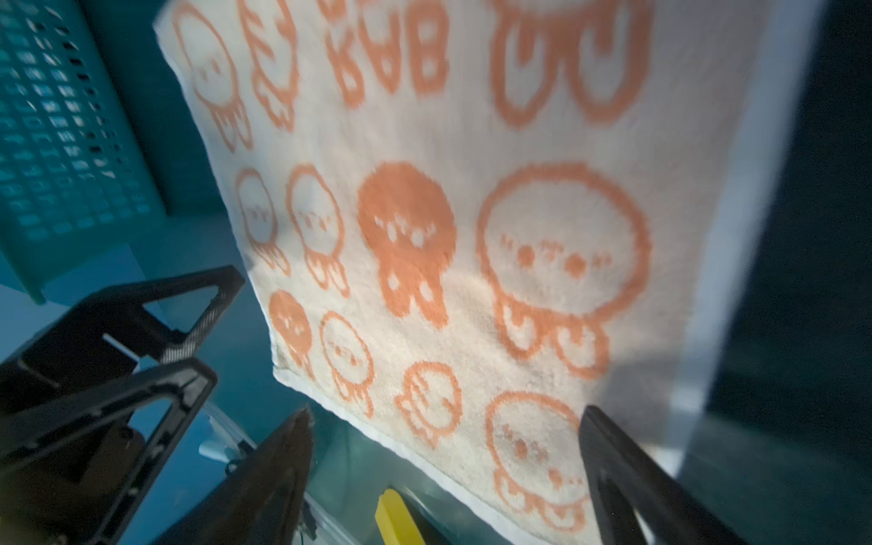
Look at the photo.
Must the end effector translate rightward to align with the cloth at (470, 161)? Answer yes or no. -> Yes.
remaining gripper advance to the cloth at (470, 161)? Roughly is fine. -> 4 cm ahead.
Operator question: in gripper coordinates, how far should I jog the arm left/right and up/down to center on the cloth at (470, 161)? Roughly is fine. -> It's 1 cm to the right and 7 cm up in the gripper's frame.
